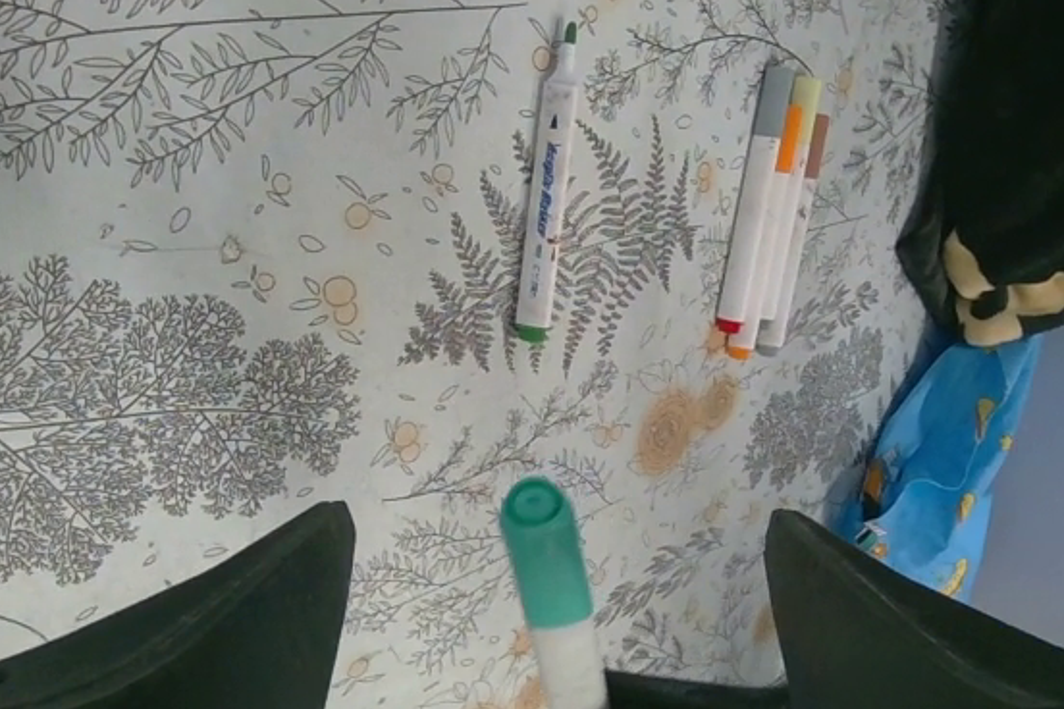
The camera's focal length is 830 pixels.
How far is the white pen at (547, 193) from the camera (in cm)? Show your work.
Real size: about 11.2 cm
Opposite edges: (529, 341), (569, 24)
Apparent size = sqrt((569 - 529)^2 + (341 - 24)^2) = 320 px
Depth = focal length * real size / apparent size = 830 * 11.2 / 320 = 29.1 cm
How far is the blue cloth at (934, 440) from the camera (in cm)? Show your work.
Real size: about 8.6 cm
Opposite edges: (886, 420), (996, 467)
Apparent size = sqrt((996 - 886)^2 + (467 - 420)^2) = 120 px
Depth = focal length * real size / apparent size = 830 * 8.6 / 120 = 59.5 cm
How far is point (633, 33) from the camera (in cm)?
31.2
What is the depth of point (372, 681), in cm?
32.3
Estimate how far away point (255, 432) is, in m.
0.255
